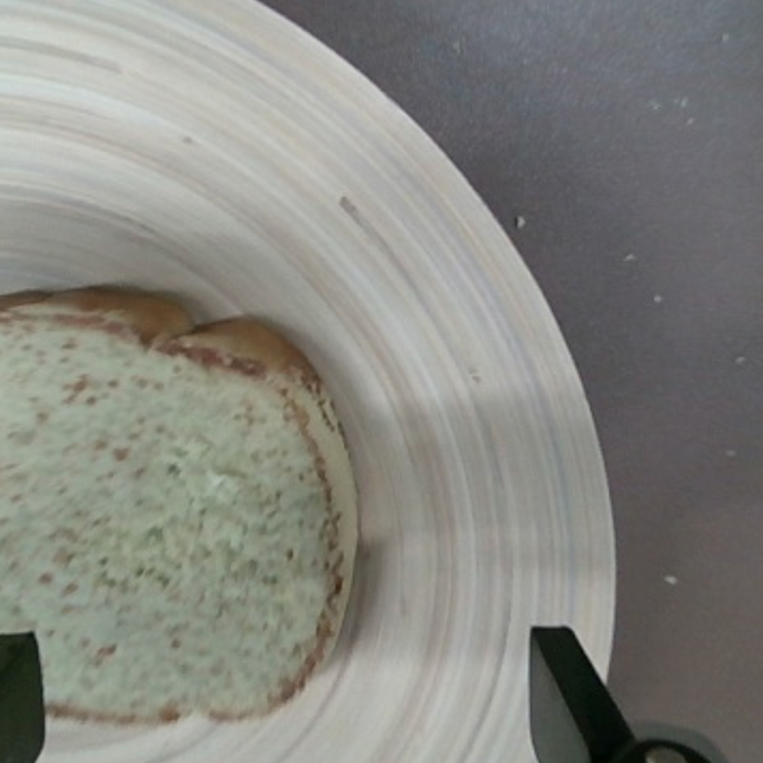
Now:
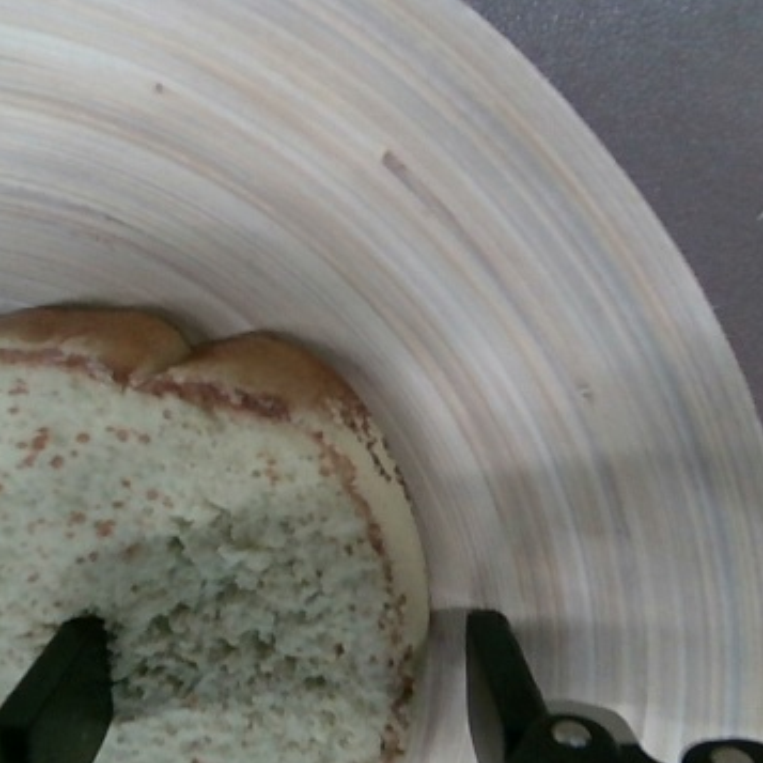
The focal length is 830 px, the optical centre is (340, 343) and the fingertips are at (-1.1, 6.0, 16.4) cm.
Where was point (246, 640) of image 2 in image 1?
[220, 547]
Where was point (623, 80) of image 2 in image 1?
[529, 150]
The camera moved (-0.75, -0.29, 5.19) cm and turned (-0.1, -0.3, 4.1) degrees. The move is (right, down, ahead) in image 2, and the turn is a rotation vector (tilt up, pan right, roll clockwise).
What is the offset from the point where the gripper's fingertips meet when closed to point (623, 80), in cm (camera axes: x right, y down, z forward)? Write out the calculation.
Match in image 1: (529, 150)
Lens distortion: small
With the camera's turn undone = (529, 150) rotated by (0.1, 0.3, -4.1) degrees = (519, 135)
Parallax in x = 519 − 623 = -104 px
Pixels from centre = 519 − 340 = 179 px
Depth = (focal length × move right − pixels from centre × move ahead) / parallax = (830 × (-0.75) − 179 × 5.19) / (-104) = (-622.5 − 929.01) / (-104) = -1551.51 / (-104) = 14.9 cm
Right of the camera = (x − centre x) × depth / focal length = (623 − 340) × 14.9 / 830 = 5.1 cm
Down from the camera = (y − centre y) × depth / focal length = (80 − 343) × 14.9 / 830 = -4.7 cm
From the fingertips = (right, down, depth) − fingertips = (5.1, -4.7, 14.9) − (-1.1, 6.0, 16.4) = (6.2, -10.7, -1.5) cm
Is that point where the fingertips would close? no
